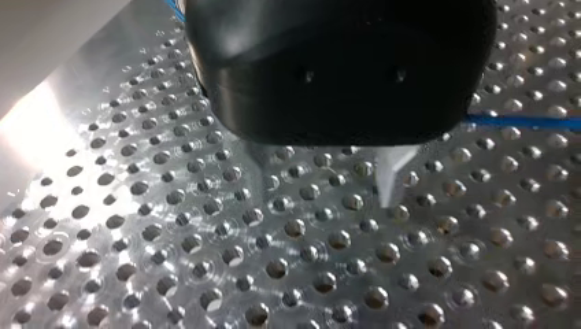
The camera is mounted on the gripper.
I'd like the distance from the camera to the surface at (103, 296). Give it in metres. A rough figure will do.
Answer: It's 0.17 metres away.
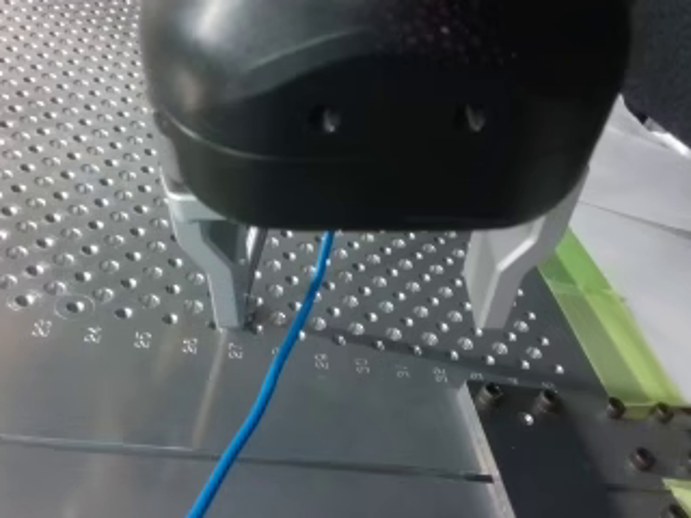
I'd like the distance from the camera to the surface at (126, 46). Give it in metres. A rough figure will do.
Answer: It's 0.50 metres away.
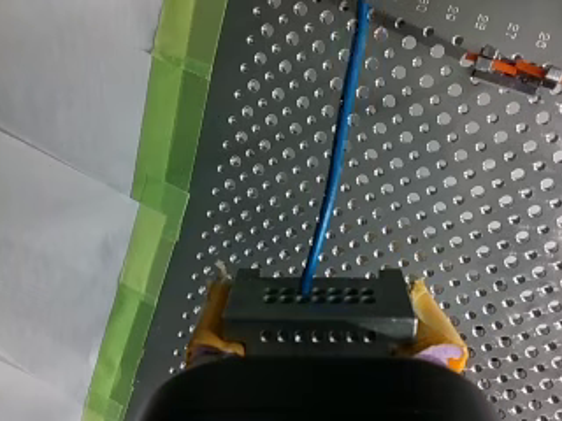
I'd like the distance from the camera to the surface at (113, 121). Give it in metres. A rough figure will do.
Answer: It's 0.45 metres away.
